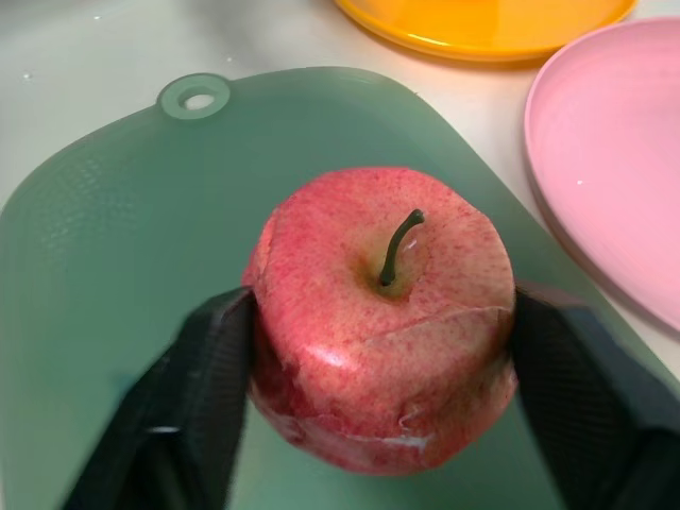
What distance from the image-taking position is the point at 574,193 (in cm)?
17.9

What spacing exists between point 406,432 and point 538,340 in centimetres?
3.1

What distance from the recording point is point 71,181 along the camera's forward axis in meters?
0.185

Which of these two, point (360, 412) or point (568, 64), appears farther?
point (568, 64)

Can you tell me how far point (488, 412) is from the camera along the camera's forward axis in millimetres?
87

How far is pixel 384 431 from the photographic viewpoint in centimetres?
7.6

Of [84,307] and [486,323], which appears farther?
[84,307]

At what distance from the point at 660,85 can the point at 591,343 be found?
0.216 meters

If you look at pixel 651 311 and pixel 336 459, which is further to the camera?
pixel 651 311

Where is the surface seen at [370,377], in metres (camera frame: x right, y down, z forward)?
(0.006, 0.022, 0.074)

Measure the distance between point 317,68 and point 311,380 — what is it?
192 millimetres

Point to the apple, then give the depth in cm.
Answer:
(385, 319), 7.8 cm

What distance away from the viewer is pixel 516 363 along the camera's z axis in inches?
3.47

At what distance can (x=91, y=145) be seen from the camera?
19.5 centimetres

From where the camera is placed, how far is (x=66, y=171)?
0.187 meters

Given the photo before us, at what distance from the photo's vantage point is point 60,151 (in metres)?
0.194

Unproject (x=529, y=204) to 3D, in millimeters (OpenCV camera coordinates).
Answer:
(84, -21, 182)
